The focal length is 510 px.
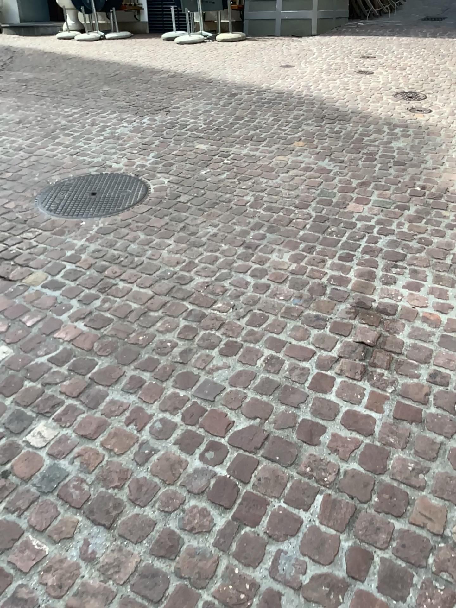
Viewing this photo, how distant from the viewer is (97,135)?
14.0ft

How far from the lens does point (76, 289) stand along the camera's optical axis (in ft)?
7.88

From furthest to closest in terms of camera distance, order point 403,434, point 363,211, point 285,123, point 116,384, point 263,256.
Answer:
point 285,123 > point 363,211 > point 263,256 > point 116,384 > point 403,434

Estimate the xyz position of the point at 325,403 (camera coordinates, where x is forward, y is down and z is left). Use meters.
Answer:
(1.77, 0.37, -0.34)

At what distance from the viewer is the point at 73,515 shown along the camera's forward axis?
1469mm

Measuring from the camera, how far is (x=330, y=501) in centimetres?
148

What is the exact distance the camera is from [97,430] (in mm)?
1712

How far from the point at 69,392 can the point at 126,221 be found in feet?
4.42

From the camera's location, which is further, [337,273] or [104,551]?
[337,273]

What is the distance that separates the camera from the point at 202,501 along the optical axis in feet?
4.87

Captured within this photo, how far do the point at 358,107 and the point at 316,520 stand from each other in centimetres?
410

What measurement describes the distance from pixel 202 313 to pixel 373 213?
131 centimetres

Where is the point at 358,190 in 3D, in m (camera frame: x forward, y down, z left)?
(3.19, -0.67, -0.82)

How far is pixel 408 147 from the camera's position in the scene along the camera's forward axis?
3783 millimetres

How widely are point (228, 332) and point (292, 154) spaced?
2063 mm

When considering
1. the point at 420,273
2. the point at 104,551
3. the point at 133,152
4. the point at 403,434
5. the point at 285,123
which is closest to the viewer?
the point at 104,551

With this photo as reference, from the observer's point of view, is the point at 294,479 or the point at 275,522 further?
the point at 294,479

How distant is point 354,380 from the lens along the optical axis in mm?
1865

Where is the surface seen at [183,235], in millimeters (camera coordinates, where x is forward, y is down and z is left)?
(2793, -341, 242)

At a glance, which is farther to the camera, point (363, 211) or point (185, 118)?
point (185, 118)

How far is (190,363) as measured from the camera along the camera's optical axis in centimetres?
196

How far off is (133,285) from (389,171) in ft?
6.58

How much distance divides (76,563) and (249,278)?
1.43 metres
